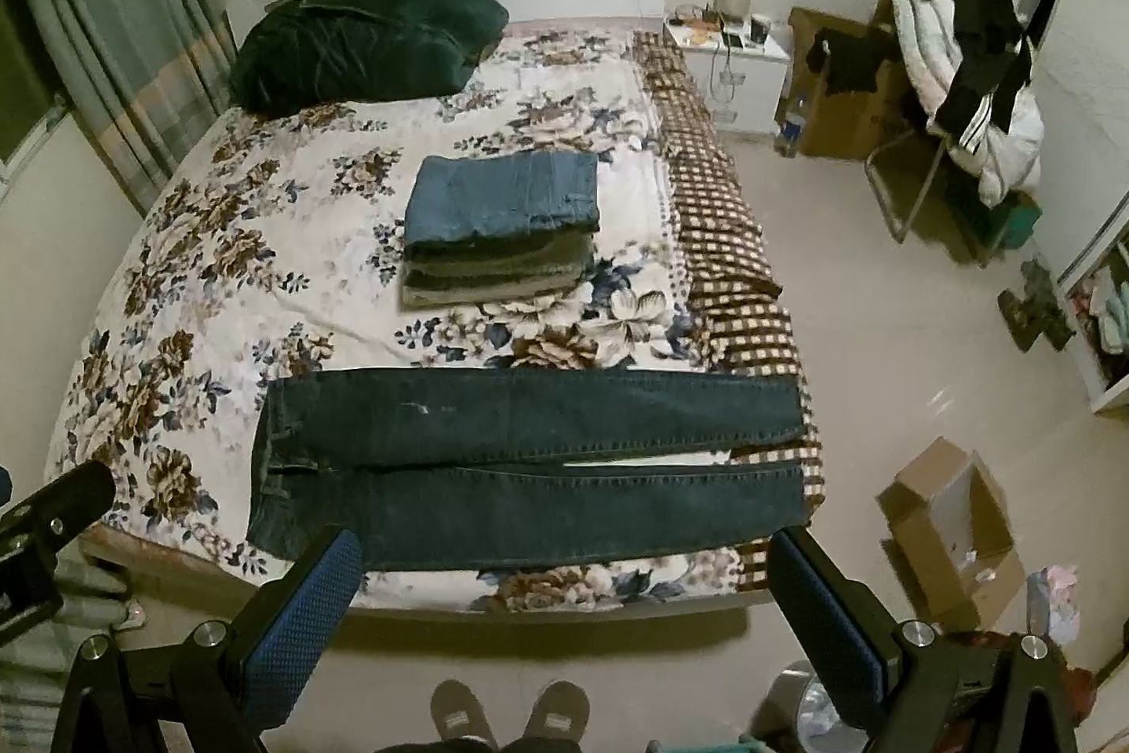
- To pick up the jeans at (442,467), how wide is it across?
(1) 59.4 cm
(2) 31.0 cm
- 2
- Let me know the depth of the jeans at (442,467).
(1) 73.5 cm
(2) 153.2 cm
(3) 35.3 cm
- 1
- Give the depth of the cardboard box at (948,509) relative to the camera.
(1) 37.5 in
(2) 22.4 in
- 1
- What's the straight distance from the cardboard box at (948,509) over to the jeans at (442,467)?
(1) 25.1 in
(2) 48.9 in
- 2
